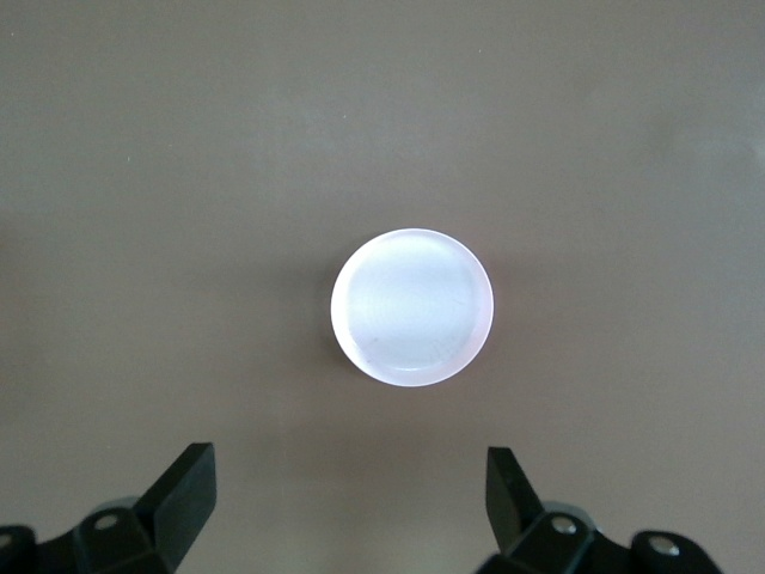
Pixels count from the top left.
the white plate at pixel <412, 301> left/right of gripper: right
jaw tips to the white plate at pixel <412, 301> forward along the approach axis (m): 0.380
